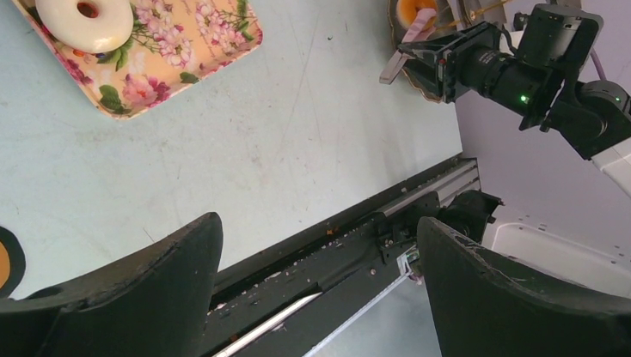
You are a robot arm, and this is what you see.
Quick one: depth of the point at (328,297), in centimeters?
Maybe 51.3 centimetres.
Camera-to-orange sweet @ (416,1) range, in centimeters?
I'd estimate 60.7 centimetres.
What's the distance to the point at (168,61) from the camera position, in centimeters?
It's roughly 37.8 centimetres from the lens.
